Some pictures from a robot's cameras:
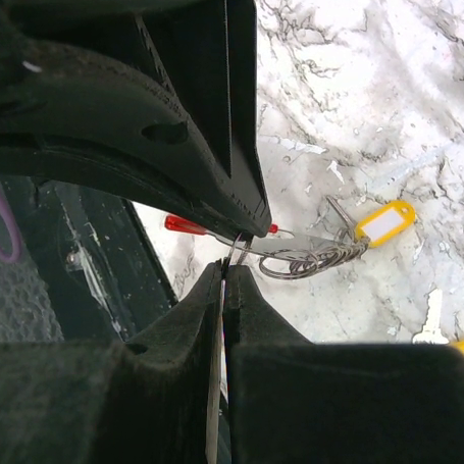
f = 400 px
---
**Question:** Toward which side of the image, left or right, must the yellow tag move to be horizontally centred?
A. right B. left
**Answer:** B

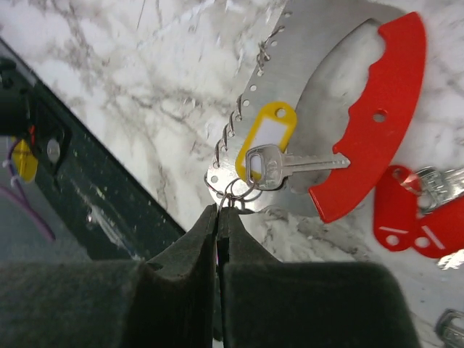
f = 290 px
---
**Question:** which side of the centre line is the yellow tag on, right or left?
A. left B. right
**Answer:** A

